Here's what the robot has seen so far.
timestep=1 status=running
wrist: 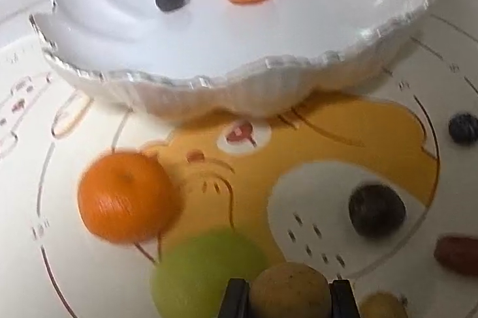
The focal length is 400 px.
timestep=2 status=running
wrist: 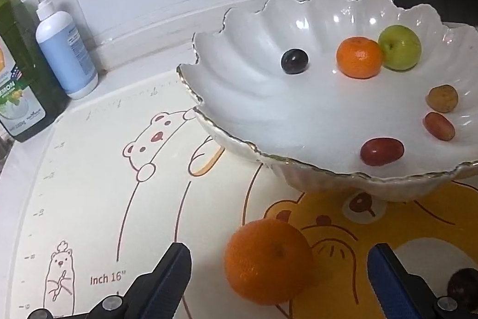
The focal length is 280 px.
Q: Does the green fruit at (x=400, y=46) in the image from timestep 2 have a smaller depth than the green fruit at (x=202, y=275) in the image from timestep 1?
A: No.
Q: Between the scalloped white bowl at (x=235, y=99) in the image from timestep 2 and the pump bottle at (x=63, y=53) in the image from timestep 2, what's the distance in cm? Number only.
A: 27.0
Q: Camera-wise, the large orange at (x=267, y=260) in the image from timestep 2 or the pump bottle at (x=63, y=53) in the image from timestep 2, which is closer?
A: large orange
